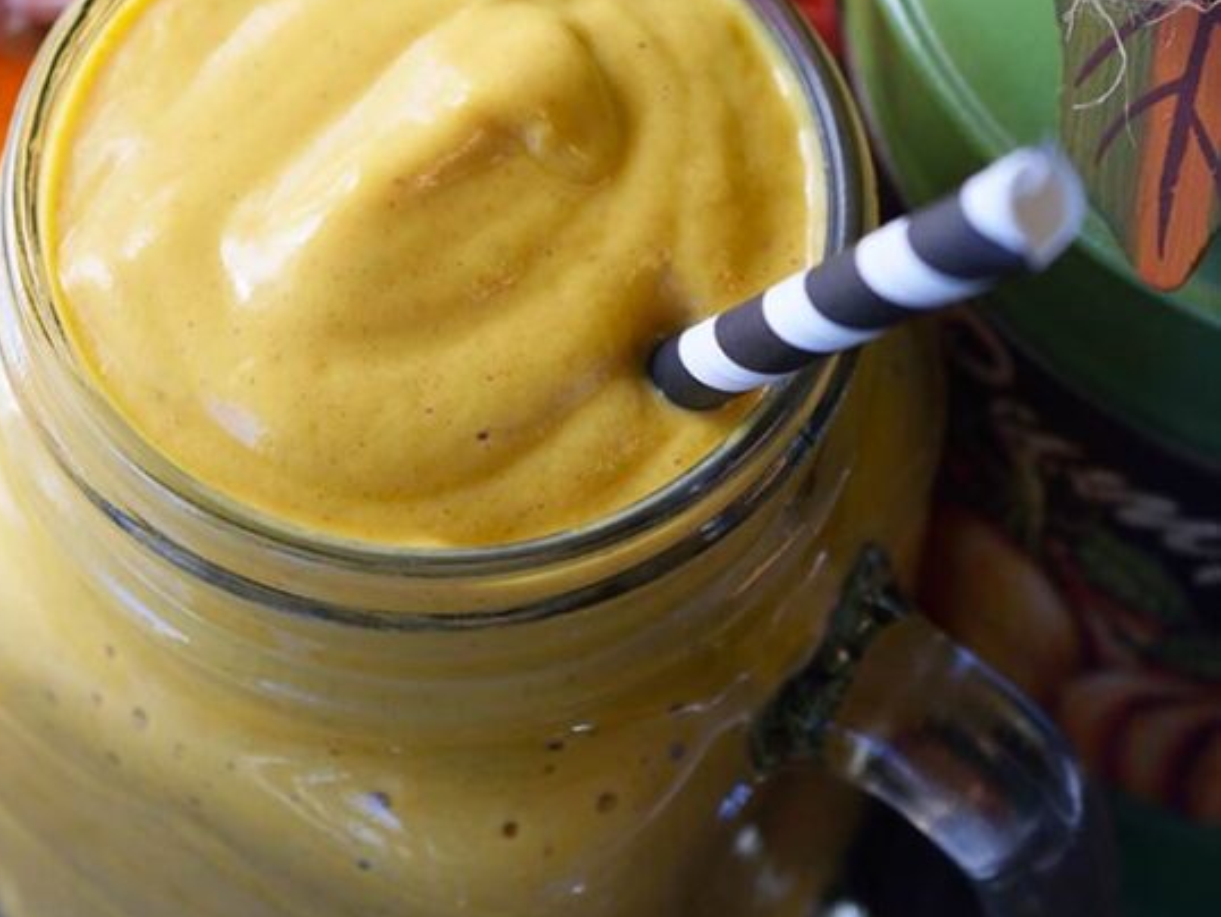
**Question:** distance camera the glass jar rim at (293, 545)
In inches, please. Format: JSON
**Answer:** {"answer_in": 12.8}

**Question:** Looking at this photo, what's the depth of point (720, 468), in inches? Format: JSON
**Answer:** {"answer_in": 13.1}

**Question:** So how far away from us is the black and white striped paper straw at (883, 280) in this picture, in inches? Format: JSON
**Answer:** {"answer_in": 12.0}

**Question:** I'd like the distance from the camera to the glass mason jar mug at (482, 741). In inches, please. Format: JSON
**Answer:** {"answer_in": 13.5}

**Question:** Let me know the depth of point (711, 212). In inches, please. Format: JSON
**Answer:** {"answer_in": 13.6}

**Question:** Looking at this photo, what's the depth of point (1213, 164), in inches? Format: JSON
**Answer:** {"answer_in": 13.3}

